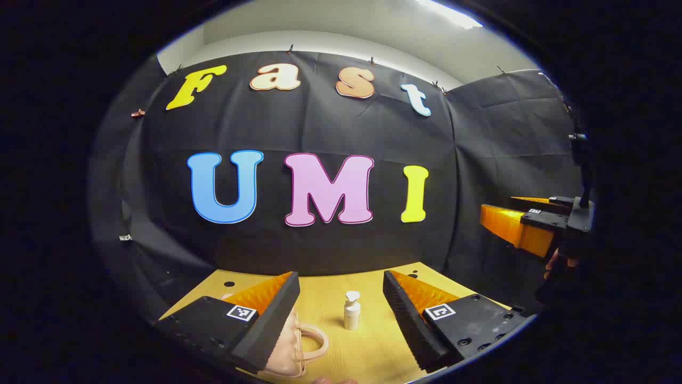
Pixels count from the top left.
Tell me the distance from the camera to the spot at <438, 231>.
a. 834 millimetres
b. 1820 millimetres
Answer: a
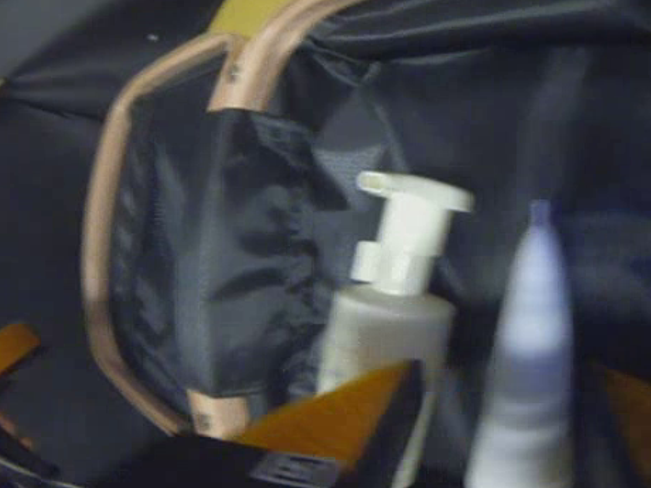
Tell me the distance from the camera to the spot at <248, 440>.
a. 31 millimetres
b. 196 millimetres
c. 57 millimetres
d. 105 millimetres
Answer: d
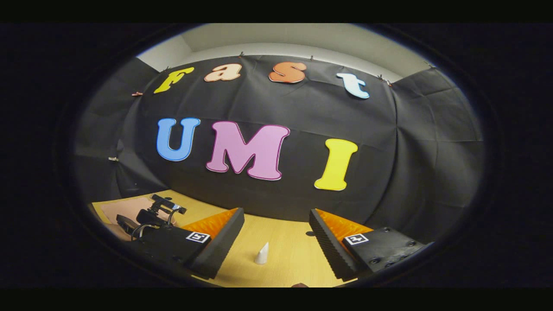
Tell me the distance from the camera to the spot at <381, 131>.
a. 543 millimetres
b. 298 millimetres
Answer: a
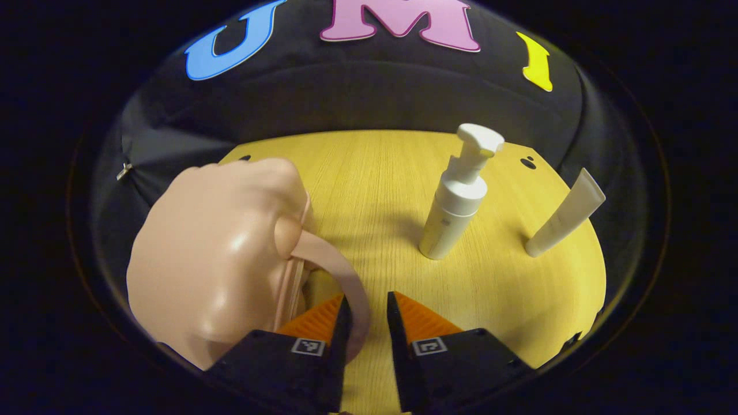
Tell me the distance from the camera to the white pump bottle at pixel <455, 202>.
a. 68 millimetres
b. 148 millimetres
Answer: b
